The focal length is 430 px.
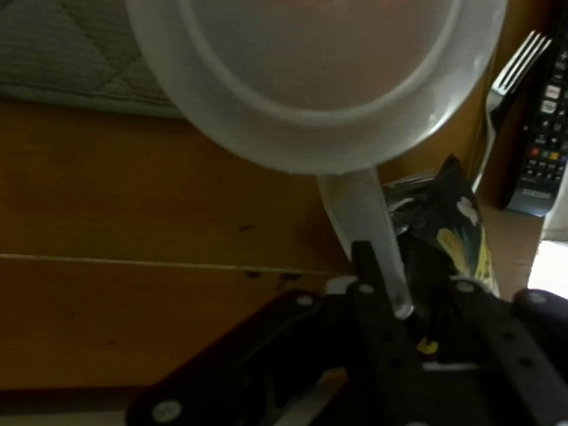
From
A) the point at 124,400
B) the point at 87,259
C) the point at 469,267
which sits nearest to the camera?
the point at 469,267

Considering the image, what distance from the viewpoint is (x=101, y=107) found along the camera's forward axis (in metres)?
0.24

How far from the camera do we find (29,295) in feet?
0.86

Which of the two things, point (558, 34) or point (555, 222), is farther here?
point (555, 222)

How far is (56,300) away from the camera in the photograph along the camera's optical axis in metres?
0.27

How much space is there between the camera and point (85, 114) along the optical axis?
24.9 centimetres

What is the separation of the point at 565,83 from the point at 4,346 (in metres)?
0.40

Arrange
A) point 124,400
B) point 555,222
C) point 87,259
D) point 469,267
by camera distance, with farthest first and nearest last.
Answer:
point 555,222 → point 124,400 → point 87,259 → point 469,267

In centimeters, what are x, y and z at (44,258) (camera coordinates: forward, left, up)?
(26.0, 13.7, -2.6)

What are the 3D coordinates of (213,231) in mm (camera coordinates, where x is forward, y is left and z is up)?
(280, 45, -12)

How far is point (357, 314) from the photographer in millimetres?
109

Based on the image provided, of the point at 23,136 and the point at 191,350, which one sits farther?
the point at 191,350

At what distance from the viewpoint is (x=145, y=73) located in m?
0.24

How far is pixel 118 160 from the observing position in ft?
0.85

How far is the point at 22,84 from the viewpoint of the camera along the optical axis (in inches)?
9.21

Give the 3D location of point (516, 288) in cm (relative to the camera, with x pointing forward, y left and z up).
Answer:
(34.5, -19.2, -6.2)

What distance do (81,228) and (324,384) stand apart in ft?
0.65

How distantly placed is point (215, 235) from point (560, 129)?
250 mm

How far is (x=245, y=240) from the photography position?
0.29 metres

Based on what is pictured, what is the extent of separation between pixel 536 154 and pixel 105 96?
0.912 ft

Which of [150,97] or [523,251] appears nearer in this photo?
[150,97]

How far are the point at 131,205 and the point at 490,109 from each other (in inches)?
9.86

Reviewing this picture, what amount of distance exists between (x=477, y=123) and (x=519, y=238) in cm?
10.1
